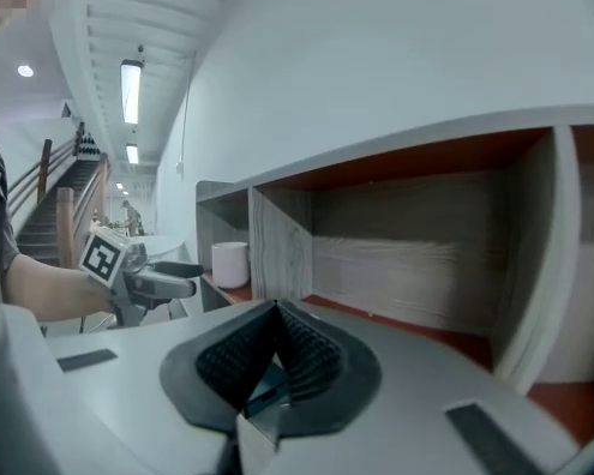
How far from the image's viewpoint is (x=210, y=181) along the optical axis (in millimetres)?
484

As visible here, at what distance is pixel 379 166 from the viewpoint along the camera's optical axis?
17.1 centimetres

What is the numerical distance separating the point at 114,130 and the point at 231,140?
11.883ft

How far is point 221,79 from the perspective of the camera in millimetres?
665

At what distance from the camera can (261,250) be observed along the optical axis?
0.274 meters

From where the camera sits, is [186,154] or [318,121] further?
[186,154]

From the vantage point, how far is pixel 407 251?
248mm

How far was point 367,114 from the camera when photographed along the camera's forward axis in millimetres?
268

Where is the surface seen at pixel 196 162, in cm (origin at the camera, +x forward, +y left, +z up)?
(96.2, 62.8, 46.0)

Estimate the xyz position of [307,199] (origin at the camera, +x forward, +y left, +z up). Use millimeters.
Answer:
(348, -22, 73)

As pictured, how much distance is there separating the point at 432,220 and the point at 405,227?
0.040 meters

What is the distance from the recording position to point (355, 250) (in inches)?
12.04

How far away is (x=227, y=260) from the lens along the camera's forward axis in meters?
0.378

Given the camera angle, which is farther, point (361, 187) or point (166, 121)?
point (166, 121)

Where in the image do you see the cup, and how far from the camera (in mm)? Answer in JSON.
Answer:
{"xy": [232, 263], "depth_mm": 381}

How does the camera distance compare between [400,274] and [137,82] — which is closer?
[400,274]

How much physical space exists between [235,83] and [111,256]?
0.778 meters

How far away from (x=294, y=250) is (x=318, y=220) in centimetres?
7.6
